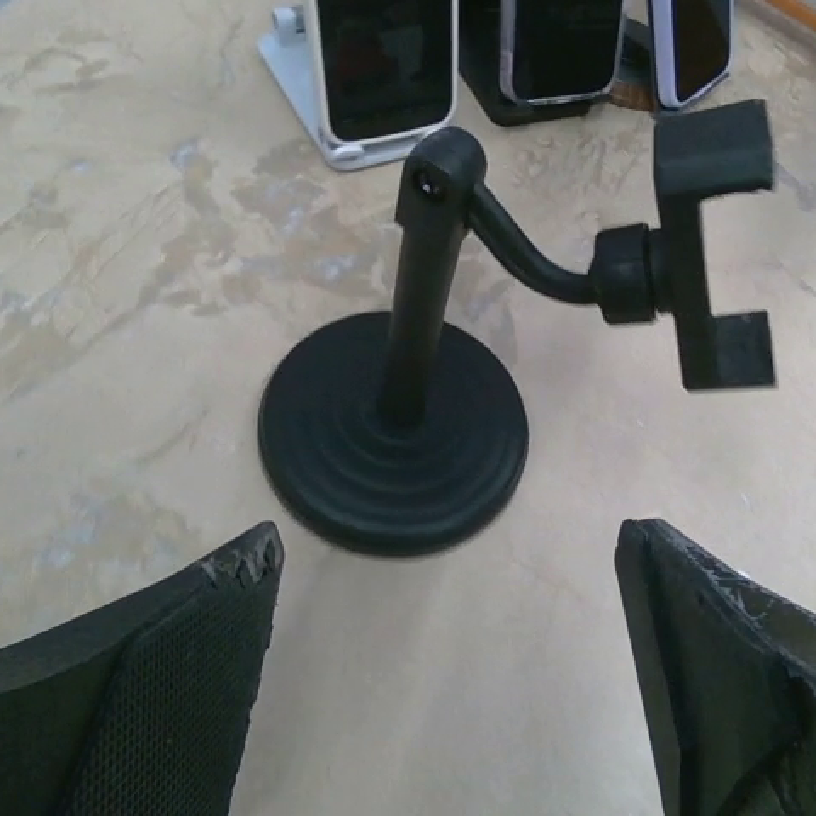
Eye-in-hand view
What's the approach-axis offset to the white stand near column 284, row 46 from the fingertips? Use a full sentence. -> Counting only the direction the gripper points, the white stand near column 284, row 46 is ahead of the jaw tips by 350 millimetres.
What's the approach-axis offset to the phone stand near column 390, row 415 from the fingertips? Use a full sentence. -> Counting only the direction the gripper points, the phone stand near column 390, row 415 is ahead of the jaw tips by 114 millimetres.
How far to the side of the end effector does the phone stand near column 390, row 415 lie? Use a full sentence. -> The lateral move that lines the hand up with the phone stand near column 390, row 415 is 37 millimetres to the left.
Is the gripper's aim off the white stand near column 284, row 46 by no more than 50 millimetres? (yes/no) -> no
